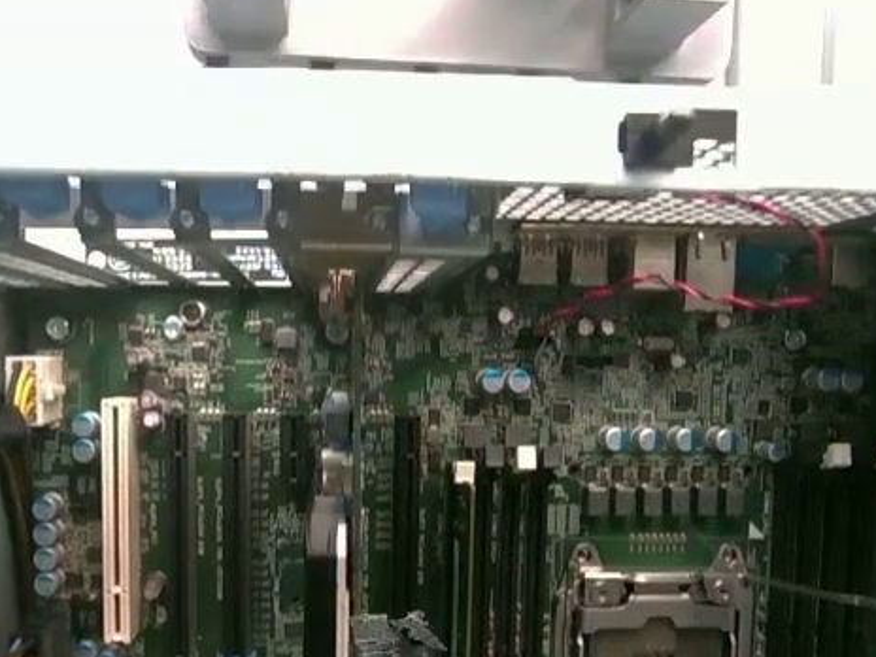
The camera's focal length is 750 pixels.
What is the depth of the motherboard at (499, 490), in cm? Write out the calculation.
Real span ≈ 27.0 cm
Opposite edges: (39, 497), (773, 487)
Span in the image = √((773 - 39)² + (497 - 487)²) = 734 px
Depth = focal length · real span / span in the image = 750 · 27.0 / 734 = 27.6 cm
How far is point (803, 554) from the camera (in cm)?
27.9
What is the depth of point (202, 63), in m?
0.277
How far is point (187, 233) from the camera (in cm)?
15.9
